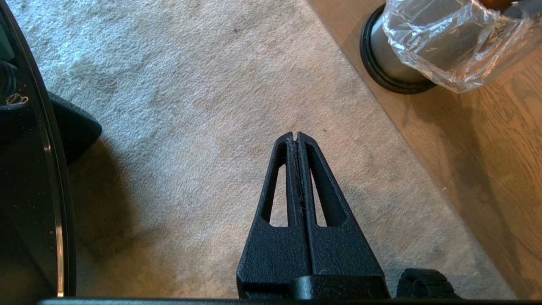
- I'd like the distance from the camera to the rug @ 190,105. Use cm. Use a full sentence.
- The rug @ 190,105 lies at roughly 65.0cm from the camera.
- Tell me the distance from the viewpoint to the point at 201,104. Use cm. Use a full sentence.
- The point at 201,104 sits 65.0cm from the camera.
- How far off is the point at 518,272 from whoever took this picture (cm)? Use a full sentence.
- The range from the camera to the point at 518,272 is 65.3cm.
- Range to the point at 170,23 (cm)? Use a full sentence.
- In camera coordinates, the point at 170,23 has a depth of 65.6cm.
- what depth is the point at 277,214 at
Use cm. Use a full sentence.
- The point at 277,214 has a depth from the camera of 63.3cm.
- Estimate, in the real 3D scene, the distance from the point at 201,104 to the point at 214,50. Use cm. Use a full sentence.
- As the crow flies, the point at 201,104 to the point at 214,50 is 13.2cm.
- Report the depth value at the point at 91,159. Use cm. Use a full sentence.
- In this image, the depth of the point at 91,159 is roughly 64.3cm.
